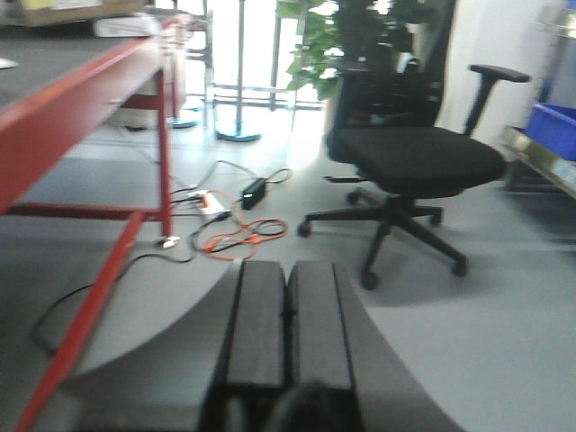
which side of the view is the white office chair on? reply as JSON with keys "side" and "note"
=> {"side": "right", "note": "the chair is black, not white"}
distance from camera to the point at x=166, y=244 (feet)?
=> Its depth is about 5.2 ft.
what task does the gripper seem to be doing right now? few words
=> No clear task, gripper looks closed and empty
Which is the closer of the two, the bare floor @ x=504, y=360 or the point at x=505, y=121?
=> That's the bare floor @ x=504, y=360.
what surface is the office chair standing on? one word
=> Floor
